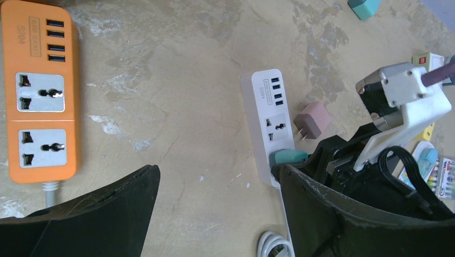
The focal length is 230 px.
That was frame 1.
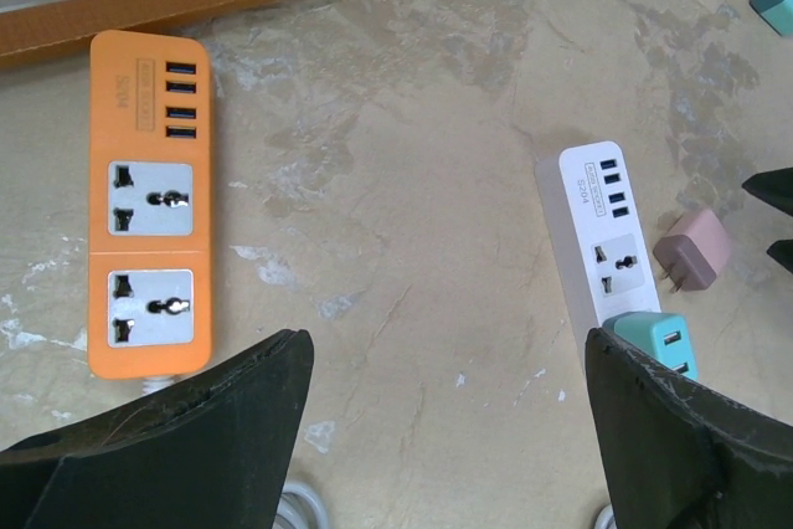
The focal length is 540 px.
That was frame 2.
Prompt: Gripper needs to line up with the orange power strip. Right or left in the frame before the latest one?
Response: left

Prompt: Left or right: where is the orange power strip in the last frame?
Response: left

